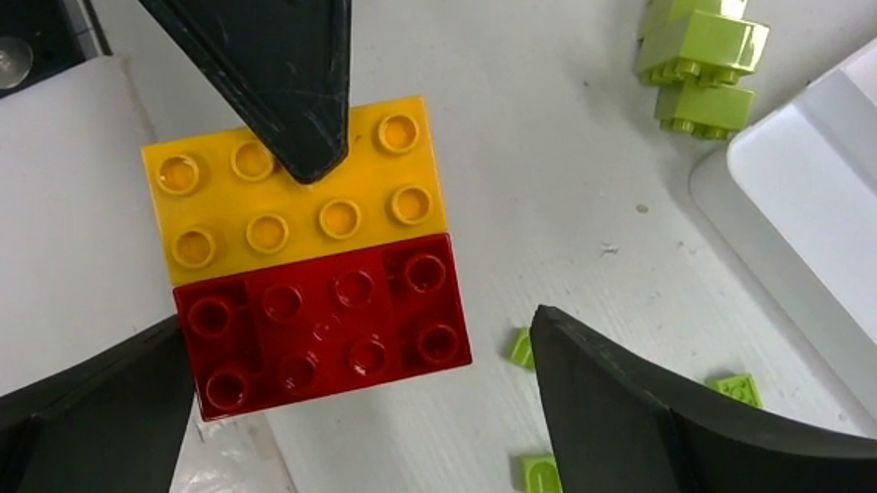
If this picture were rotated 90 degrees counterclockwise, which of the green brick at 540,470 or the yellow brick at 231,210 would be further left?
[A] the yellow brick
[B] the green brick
A
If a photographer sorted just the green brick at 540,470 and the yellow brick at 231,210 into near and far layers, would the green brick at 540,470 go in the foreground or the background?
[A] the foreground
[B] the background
B
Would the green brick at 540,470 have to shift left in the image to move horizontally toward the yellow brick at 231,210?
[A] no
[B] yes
B
